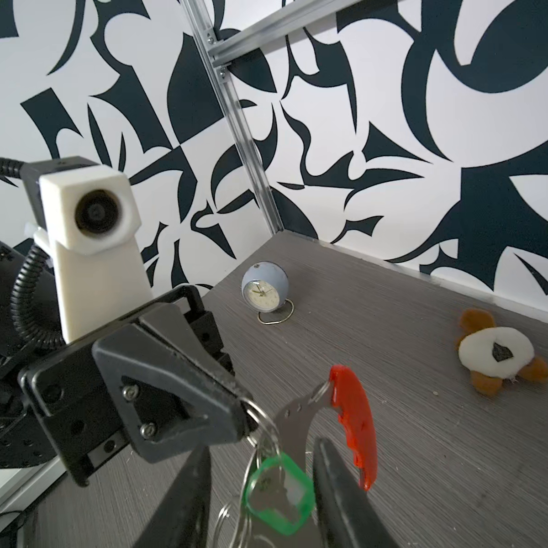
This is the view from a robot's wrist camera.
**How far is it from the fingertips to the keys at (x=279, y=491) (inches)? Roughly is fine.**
1 inch

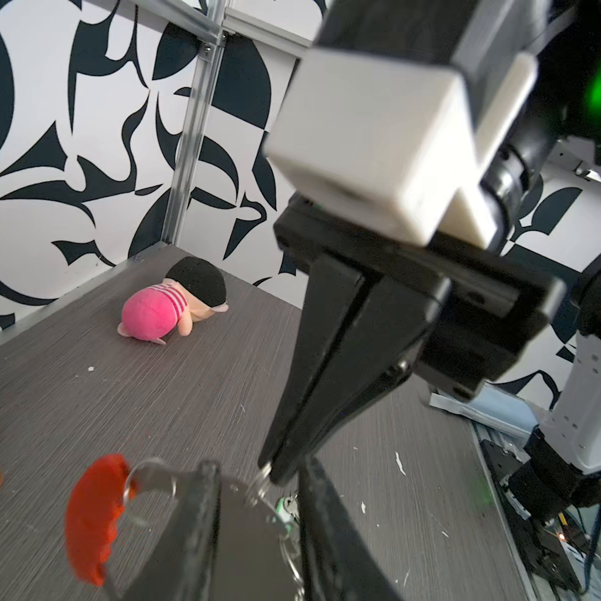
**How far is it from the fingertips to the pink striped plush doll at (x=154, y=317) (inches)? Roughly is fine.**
17 inches

